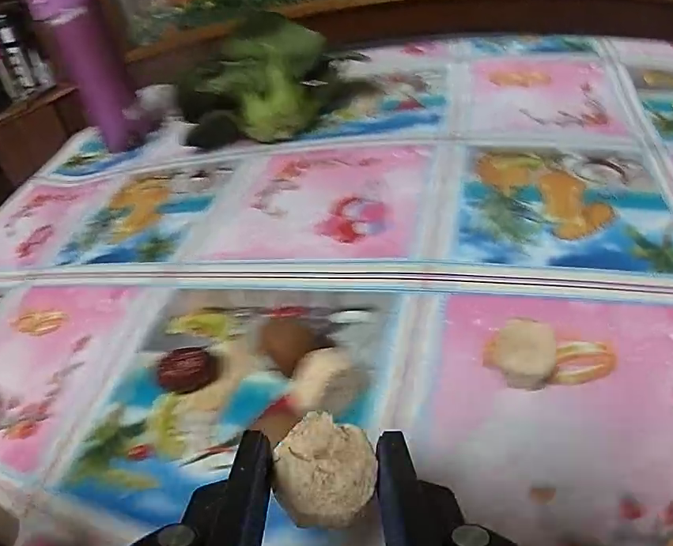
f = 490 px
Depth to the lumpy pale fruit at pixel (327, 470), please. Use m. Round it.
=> 0.11m
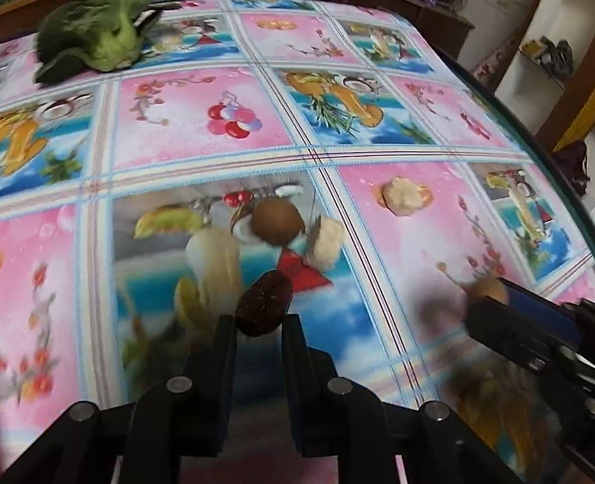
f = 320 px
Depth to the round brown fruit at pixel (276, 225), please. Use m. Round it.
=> 0.16m
